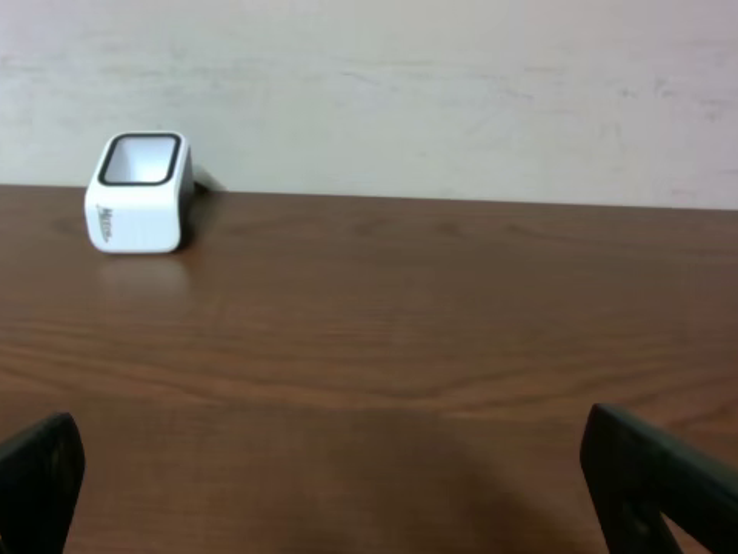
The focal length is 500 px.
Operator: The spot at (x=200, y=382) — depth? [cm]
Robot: Seen from the camera, the spot at (x=200, y=382) lies at a depth of 32.7 cm.
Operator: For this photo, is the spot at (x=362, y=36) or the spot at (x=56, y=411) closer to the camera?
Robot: Measured from the camera, the closer of the spot at (x=362, y=36) and the spot at (x=56, y=411) is the spot at (x=56, y=411).
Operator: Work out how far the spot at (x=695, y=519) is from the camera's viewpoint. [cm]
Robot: The depth of the spot at (x=695, y=519) is 7.2 cm.
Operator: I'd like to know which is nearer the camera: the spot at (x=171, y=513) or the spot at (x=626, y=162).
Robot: In the comparison between the spot at (x=171, y=513) and the spot at (x=626, y=162), the closer to the camera is the spot at (x=171, y=513).
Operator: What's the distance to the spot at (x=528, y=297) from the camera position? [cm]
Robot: From the viewpoint of this photo, the spot at (x=528, y=297) is 43.6 cm away.
